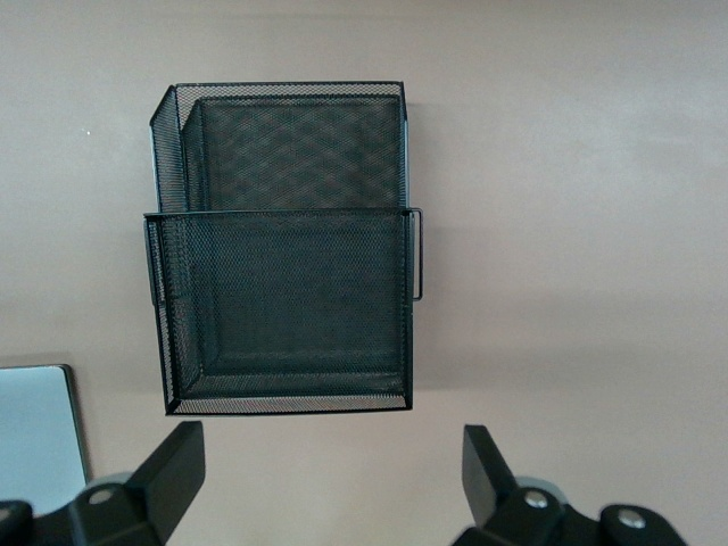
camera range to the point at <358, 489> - 62 cm.
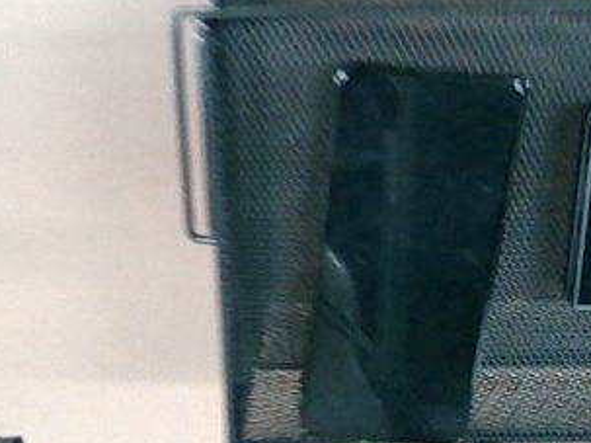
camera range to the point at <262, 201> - 30 cm.
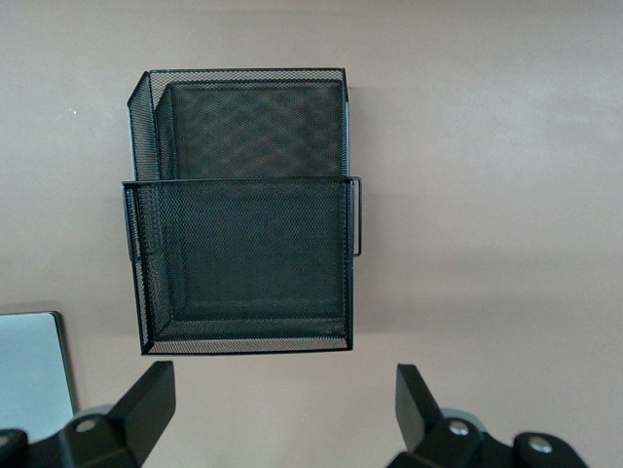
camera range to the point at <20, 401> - 60 cm.
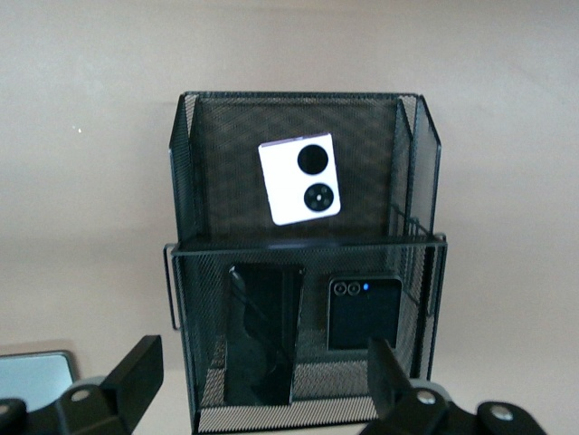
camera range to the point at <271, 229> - 46 cm.
